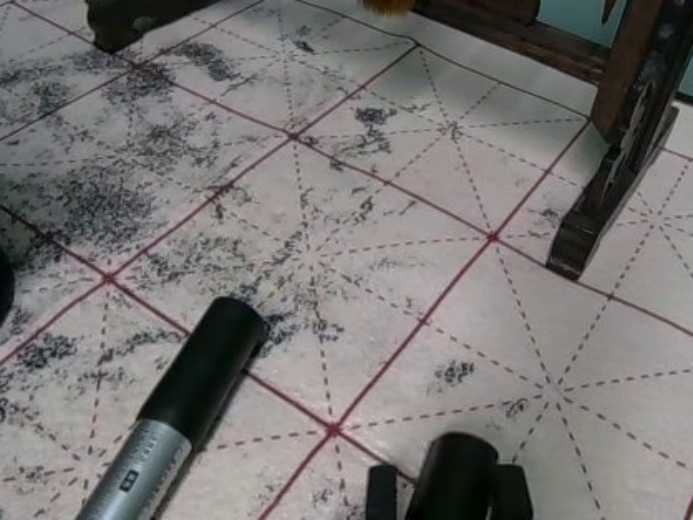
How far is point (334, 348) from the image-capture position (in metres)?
0.216

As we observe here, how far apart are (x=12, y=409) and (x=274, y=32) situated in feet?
0.757

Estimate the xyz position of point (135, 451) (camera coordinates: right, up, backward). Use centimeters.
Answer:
(-5.5, -5.1, -17.7)

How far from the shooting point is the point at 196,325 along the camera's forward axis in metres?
0.224

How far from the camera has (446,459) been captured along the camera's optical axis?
16.0 centimetres

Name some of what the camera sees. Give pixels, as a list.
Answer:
- water-based marker (448,510)

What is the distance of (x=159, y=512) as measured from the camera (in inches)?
7.15

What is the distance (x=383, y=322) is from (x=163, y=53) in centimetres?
20.0

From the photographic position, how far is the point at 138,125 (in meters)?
0.300

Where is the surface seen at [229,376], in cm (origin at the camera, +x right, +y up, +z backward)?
(-3.4, -3.5, -19.9)

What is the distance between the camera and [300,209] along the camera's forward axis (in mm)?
261

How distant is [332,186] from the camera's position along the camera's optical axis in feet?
0.886

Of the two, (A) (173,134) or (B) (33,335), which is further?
(A) (173,134)

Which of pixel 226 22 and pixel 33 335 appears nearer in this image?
pixel 33 335

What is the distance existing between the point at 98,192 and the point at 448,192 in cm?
13.9

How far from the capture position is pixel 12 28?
35.6cm

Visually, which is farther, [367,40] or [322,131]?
[367,40]

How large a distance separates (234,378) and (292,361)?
21mm
